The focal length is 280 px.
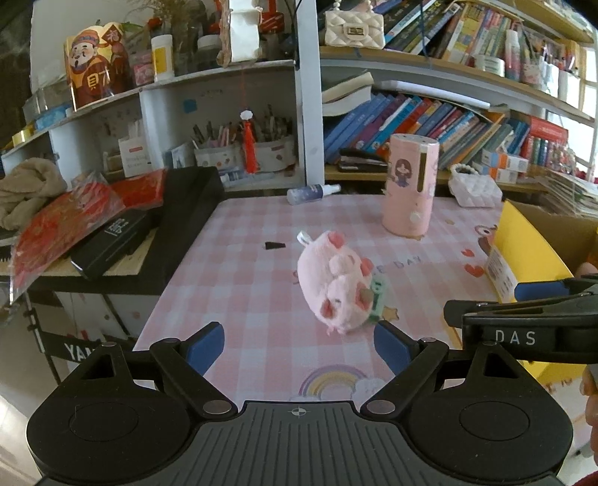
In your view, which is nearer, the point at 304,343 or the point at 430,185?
the point at 304,343

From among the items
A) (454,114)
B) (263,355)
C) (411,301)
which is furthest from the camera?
(454,114)

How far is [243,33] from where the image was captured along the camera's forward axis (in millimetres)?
382

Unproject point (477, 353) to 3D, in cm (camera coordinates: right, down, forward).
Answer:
(6.1, 3.3, 7.8)

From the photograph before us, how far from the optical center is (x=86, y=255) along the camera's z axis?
36.3cm

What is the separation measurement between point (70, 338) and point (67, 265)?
22.60 inches

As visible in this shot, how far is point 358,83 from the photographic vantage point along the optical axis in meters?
0.530

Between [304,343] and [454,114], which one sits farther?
[454,114]

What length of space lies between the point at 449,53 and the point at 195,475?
2.620 feet

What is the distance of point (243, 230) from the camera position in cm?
49.2

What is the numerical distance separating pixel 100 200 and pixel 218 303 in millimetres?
434

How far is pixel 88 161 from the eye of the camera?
2.492ft

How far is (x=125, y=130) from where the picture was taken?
77.7cm

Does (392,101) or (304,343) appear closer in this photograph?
(304,343)

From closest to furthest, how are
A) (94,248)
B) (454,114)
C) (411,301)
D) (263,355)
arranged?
(263,355) → (411,301) → (94,248) → (454,114)

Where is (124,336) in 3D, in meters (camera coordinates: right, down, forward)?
(-0.769, 0.342, 1.012)

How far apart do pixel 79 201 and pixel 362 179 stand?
69.9 cm

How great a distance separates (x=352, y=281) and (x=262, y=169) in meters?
0.560

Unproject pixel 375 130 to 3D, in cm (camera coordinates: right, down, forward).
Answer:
(18.1, -30.9, 60.9)

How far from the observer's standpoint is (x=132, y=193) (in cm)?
53.2

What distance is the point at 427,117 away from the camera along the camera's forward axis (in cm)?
58.1

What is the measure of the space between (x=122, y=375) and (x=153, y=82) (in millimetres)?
738

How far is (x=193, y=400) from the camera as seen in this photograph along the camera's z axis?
0.061 metres
